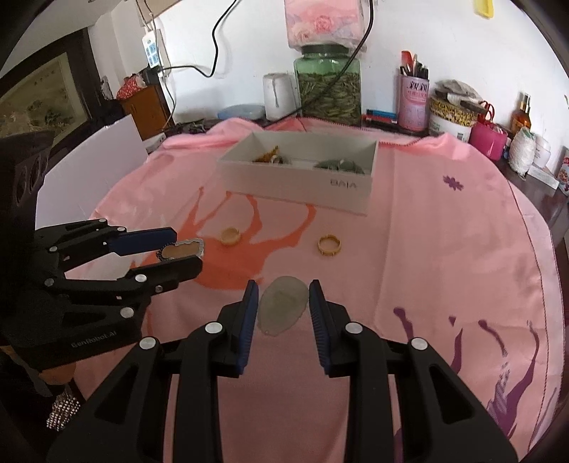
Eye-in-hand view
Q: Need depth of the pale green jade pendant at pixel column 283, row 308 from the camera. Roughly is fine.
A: ~12 cm
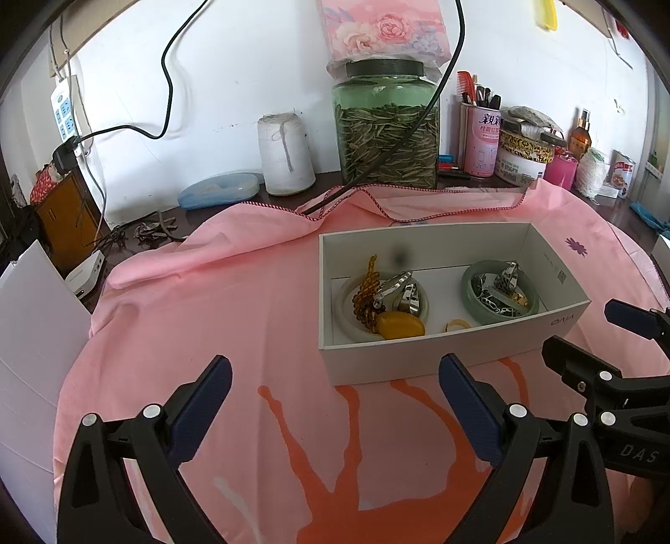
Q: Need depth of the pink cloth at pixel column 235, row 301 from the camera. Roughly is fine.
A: ~21 cm
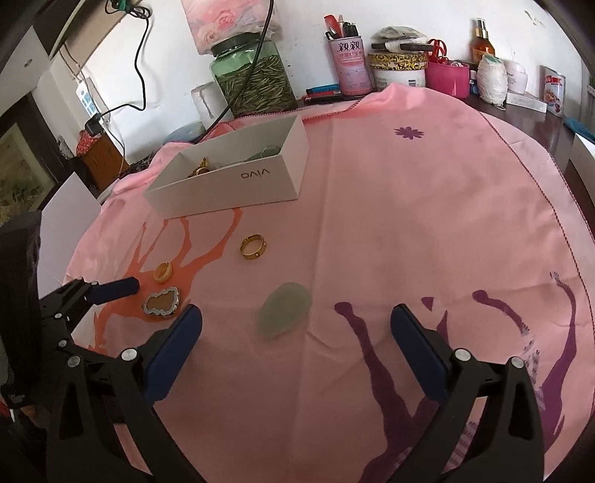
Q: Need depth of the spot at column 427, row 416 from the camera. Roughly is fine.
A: ~7 cm
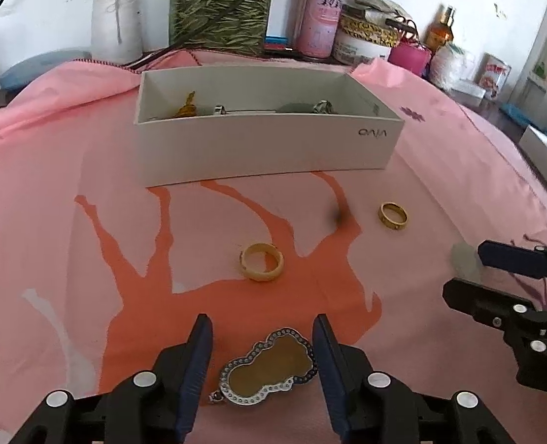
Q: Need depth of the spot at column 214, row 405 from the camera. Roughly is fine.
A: ~10 cm
